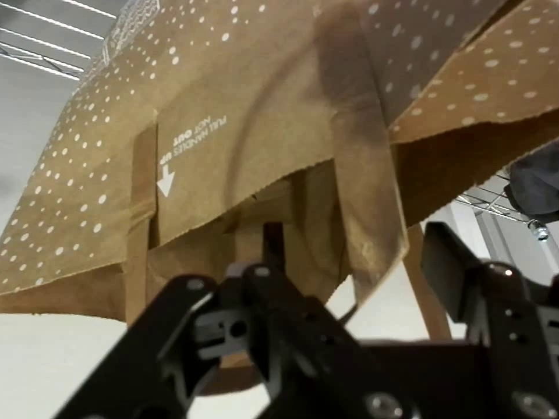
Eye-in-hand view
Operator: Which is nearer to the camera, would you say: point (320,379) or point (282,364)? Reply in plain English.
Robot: Point (320,379) is nearer.
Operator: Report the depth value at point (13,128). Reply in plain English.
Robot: Roughly 84.2 centimeters from the viewpoint.
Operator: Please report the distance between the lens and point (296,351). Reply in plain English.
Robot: I'd estimate 8.8 centimeters.
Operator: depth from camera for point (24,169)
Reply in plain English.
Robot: Around 78.4 centimeters.
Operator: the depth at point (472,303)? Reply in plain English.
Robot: Roughly 12.8 centimeters.
